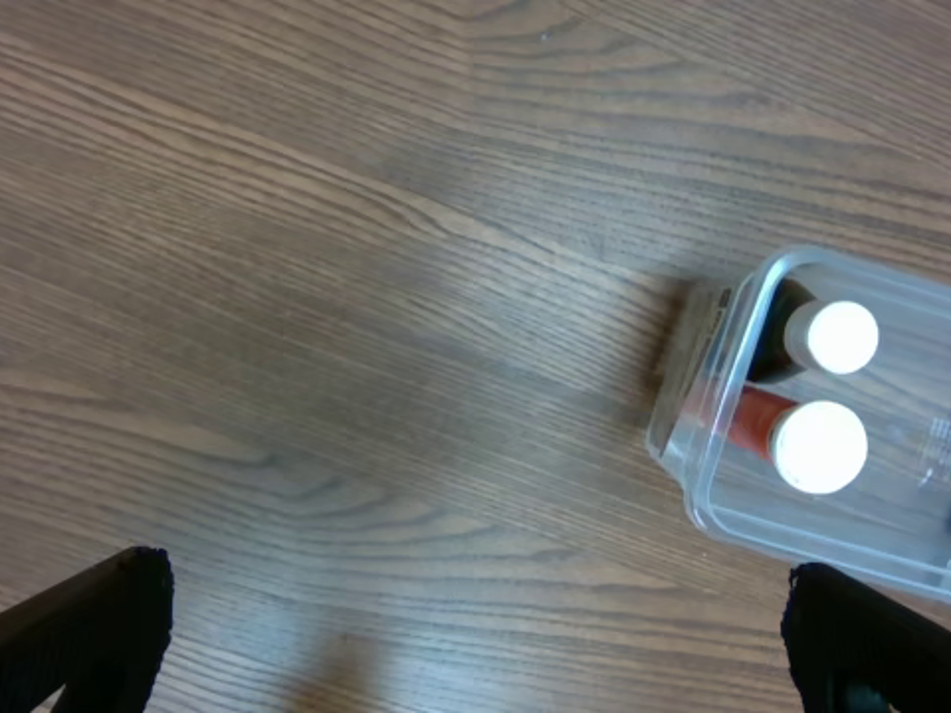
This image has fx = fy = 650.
Question: What distance separates the white cap seen at (819, 446) from the camera?
1. 3 cm
2. 12 cm
3. 6 cm
4. 23 cm
Answer: 4.

Question: How much is the width of the white cap seen at (819, 446)? Round it.
Answer: 4 cm

